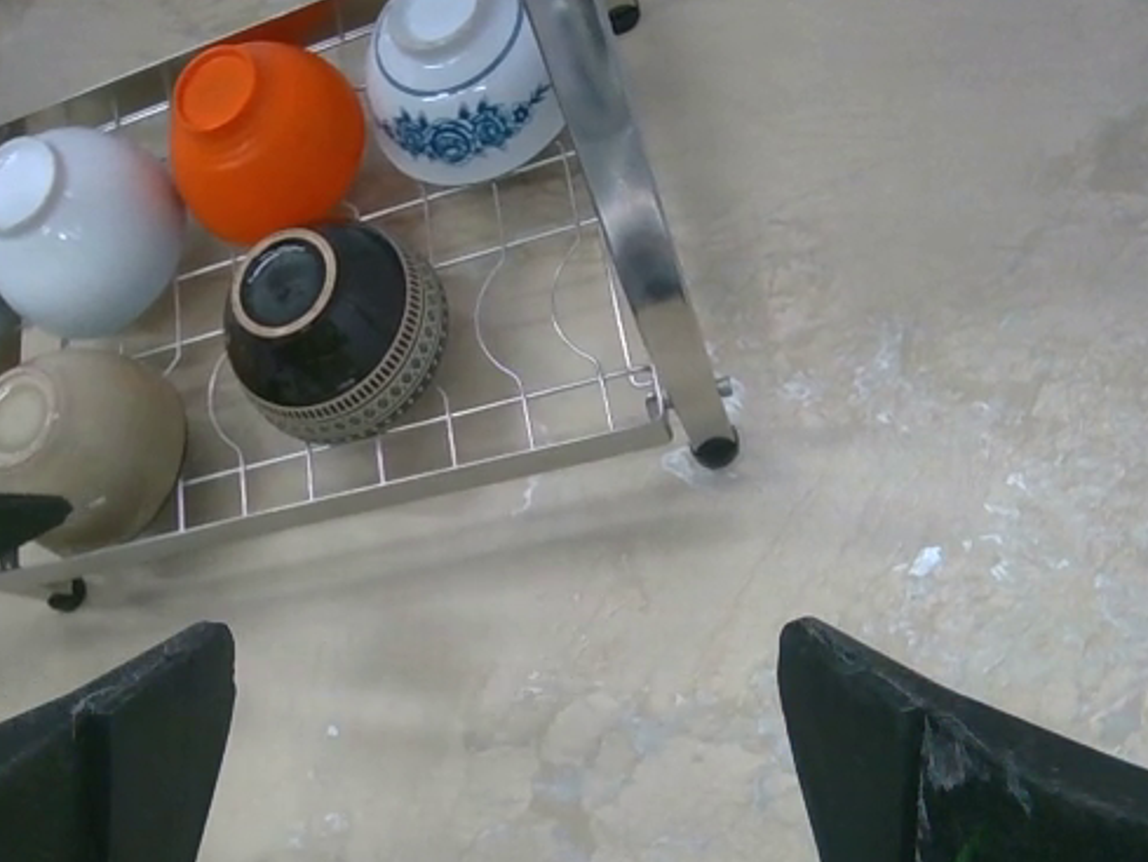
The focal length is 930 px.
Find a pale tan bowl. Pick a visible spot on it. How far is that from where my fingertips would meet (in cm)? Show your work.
Where the fingertips would meet: at (504, 639), depth ≈ 15.0 cm
Pale tan bowl: at (80, 423), depth ≈ 44.1 cm
Ahead = object depth − fingertip depth = 44.1 − 15.0 = 29.1 cm
Right of the fingertips ≈ -20.6 cm
Down from the fingertips ≈ -7.2 cm
Straight-line distance = √(ahead² + right² + down²) = √(29.1² + (-20.6)² + (-7.2)²) = 36.4 cm
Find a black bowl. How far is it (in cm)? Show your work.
Pixel: (336, 315)
Edges: (226, 332), (447, 332)
Span in pixels = 447 − 226 = 221 px
True span ≈ 10.3 cm
Distance from the camera = focal length × true span ÷ span in pixels = 930 × 10.3 ÷ 221 = 43.3 cm
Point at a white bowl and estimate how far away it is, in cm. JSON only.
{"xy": [80, 224], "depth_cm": 47.2}
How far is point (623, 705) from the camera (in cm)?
43.3
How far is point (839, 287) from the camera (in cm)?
44.5
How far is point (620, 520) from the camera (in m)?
0.453
